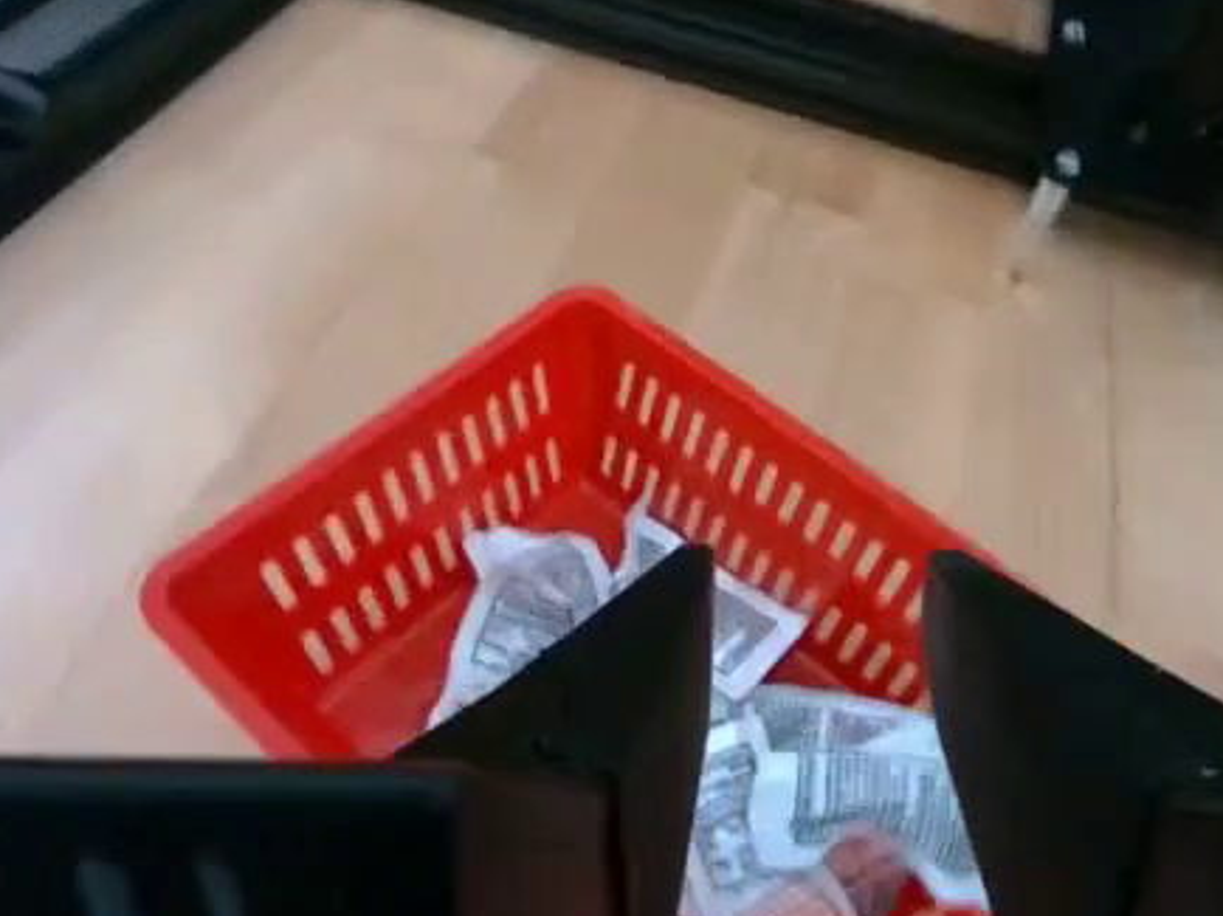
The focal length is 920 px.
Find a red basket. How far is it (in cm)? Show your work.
Location: (305, 604)
Endpoints: (173, 553), (882, 482)
Apparent span = sqrt((882 - 173)**2 + (553 - 482)**2) = 713 px
Actual span ~ 13.8 cm
Depth = focal length * actual span / apparent span = 920 * 13.8 / 713 = 17.8 cm
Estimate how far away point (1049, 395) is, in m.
0.309
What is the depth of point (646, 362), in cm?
21.6
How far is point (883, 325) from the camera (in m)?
0.316
